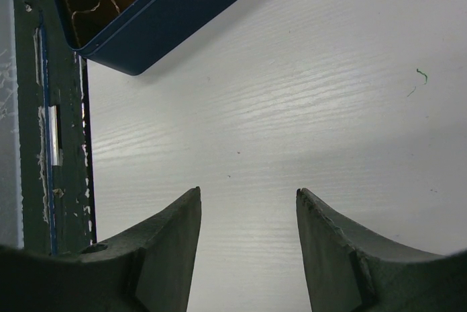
Q: Which side border of the image, right or left, has more space between it and the brown insert at pixel (x=92, y=12)?
A: right
Q: If the camera swivels sideways, in which direction, right or left, does the dark blue gridded box at pixel (x=128, y=38) get centred before it is lost?
A: left
